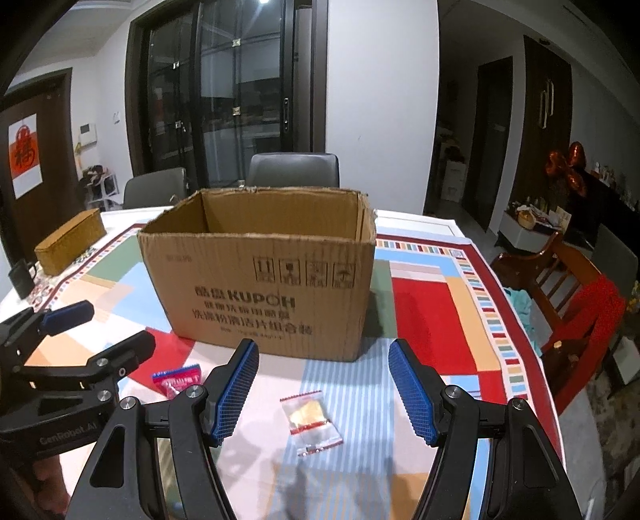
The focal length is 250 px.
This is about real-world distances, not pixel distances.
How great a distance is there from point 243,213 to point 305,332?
0.191m

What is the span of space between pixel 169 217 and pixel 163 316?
0.156m

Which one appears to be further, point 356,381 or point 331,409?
point 356,381

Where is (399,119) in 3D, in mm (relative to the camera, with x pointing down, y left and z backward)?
(-827, -398, -1071)

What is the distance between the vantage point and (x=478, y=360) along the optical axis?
10.14 inches

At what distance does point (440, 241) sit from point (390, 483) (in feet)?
1.629

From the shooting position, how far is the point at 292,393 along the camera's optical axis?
0.770 feet

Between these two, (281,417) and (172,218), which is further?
(172,218)

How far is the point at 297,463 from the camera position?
173 millimetres

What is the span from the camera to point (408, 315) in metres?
0.328

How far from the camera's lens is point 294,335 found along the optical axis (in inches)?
9.54

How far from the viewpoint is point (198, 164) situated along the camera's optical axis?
1.476 meters

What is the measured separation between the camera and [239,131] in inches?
52.45

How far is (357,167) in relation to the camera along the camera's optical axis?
4.180 feet

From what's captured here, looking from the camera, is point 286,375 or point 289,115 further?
point 289,115

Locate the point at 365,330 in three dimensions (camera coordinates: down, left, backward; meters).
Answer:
(0.070, -0.054, -0.308)

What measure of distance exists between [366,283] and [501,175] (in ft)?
9.111
